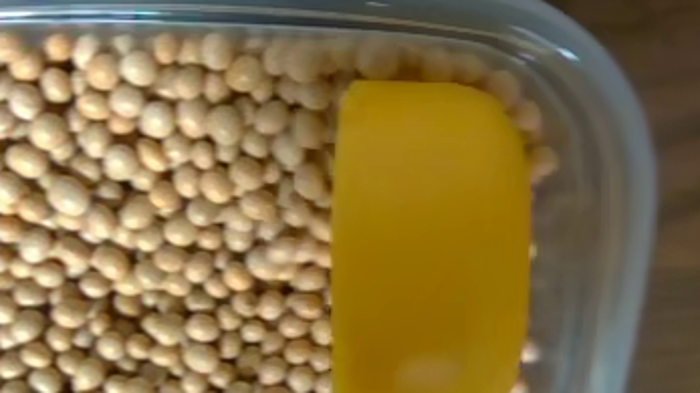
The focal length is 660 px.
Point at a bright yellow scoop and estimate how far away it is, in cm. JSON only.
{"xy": [430, 162], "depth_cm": 10.0}
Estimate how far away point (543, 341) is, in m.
0.143
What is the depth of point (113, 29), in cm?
11.6
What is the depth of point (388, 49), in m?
0.118
